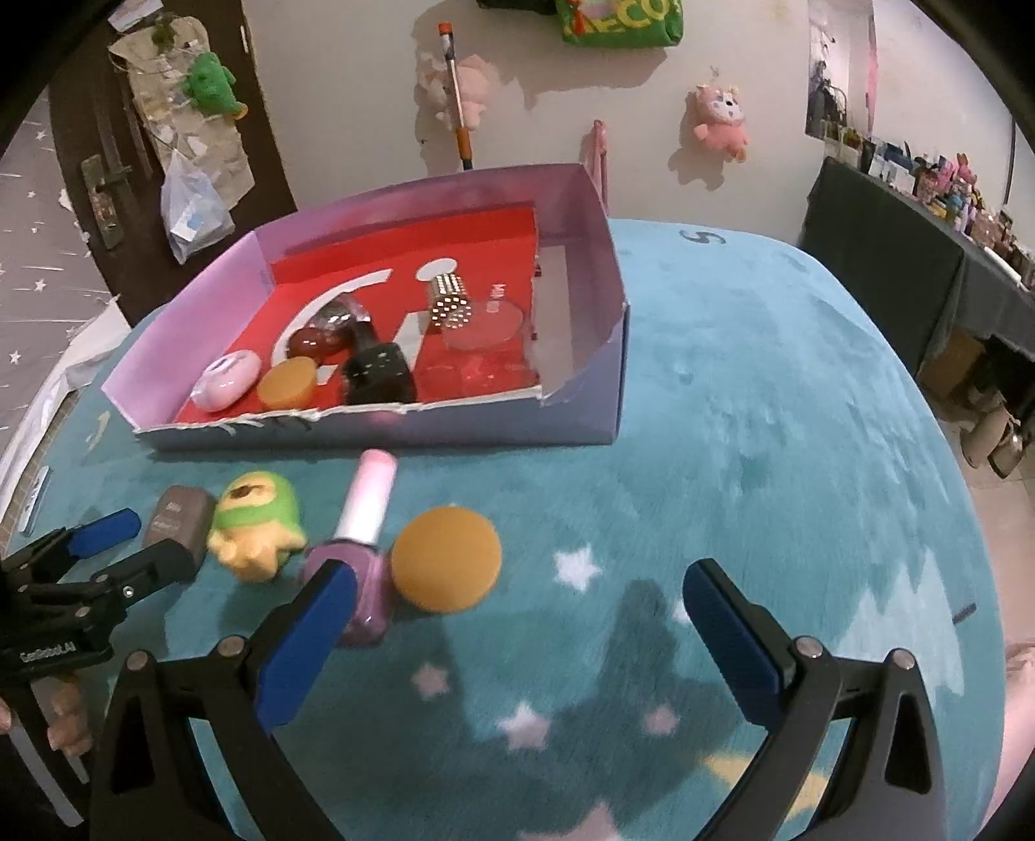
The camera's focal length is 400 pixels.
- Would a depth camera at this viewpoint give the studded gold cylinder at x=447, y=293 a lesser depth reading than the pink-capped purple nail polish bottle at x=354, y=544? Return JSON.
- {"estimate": "no"}
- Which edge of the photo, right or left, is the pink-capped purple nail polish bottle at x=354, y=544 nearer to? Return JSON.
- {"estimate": "left"}
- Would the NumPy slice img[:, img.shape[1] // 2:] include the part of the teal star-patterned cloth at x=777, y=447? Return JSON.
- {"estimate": "yes"}
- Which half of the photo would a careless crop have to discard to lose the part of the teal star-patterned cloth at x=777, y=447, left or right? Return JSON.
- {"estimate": "right"}
